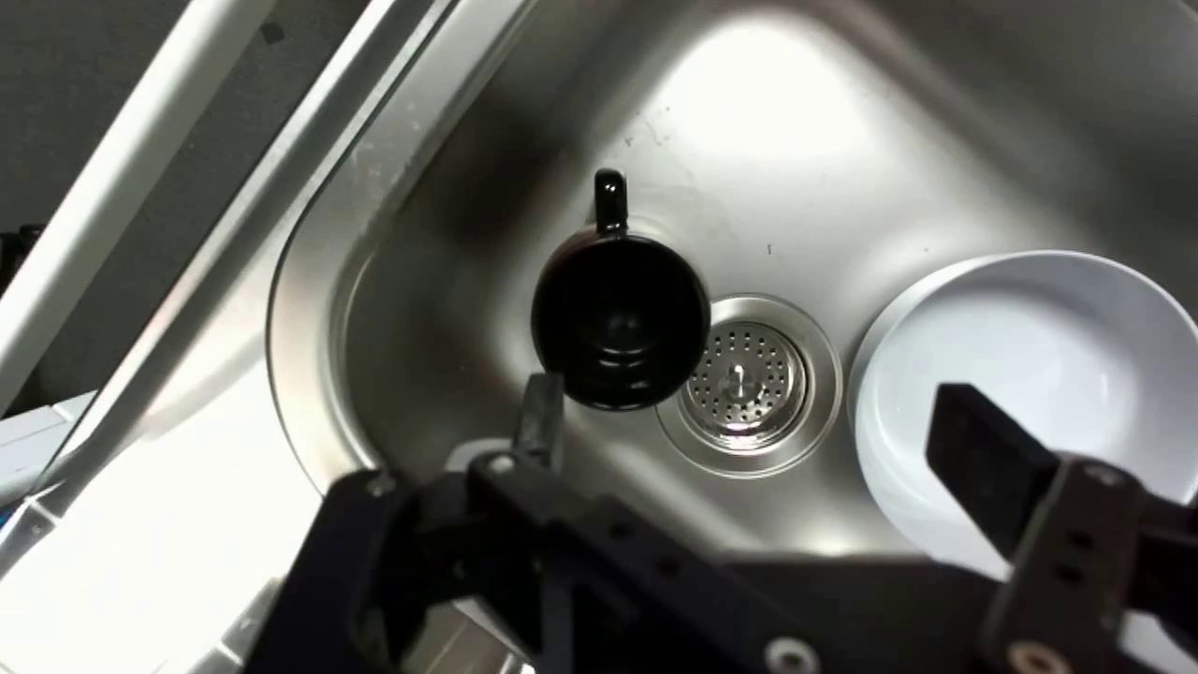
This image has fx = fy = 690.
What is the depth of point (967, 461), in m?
0.14
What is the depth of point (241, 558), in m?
0.32
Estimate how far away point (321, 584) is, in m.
0.09
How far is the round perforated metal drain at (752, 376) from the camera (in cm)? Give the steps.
Physical size ≈ 7.5 cm
Edges: (723, 441), (774, 329)
Size in pixels = √((774 − 723)² + (441 − 329)²) = 123 px
Distance from the camera = focal length × physical size ÷ size in pixels = 690 × 7.5 ÷ 123 = 42.1 cm
